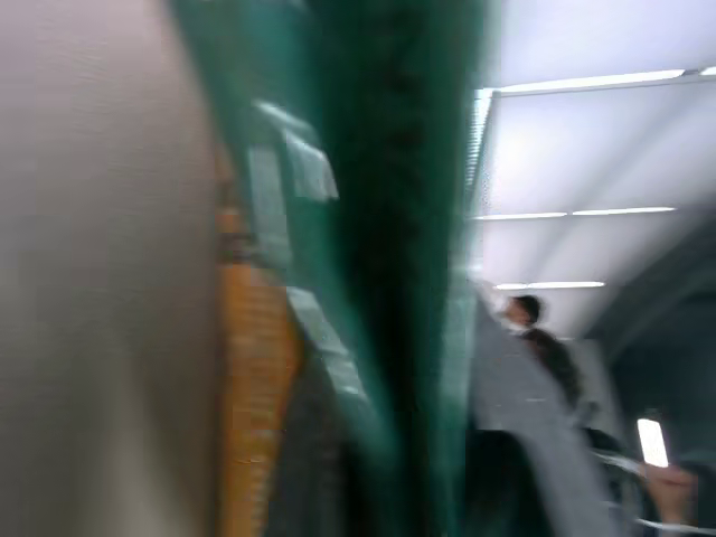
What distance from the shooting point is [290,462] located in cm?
6.2

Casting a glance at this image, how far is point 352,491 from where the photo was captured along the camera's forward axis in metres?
0.060

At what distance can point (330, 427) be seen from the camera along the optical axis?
6.3 centimetres

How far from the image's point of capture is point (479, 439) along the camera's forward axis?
0.200ft

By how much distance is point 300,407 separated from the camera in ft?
0.214

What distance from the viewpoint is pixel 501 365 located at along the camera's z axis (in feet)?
0.220

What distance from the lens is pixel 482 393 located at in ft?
0.208

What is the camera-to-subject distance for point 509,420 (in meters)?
0.061

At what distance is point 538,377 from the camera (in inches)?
2.60
